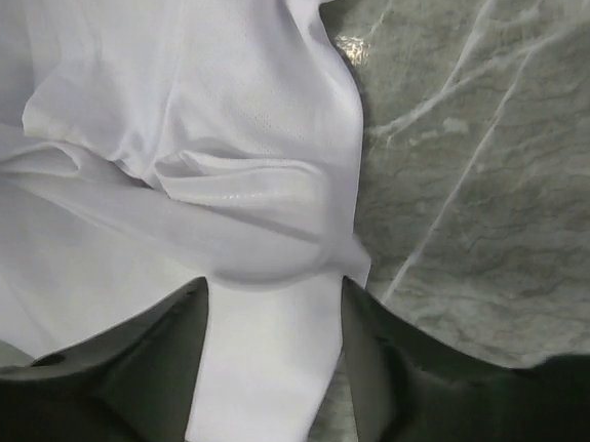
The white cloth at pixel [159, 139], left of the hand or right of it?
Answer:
left
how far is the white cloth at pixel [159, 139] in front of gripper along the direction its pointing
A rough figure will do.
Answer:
0.06 metres
